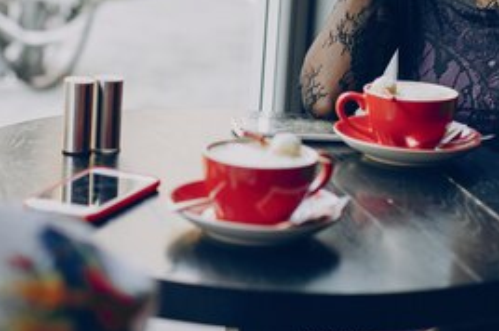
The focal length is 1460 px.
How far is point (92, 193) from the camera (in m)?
1.59
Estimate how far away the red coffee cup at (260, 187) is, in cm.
145.3
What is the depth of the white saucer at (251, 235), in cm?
143.8
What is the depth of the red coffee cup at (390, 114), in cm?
180.4
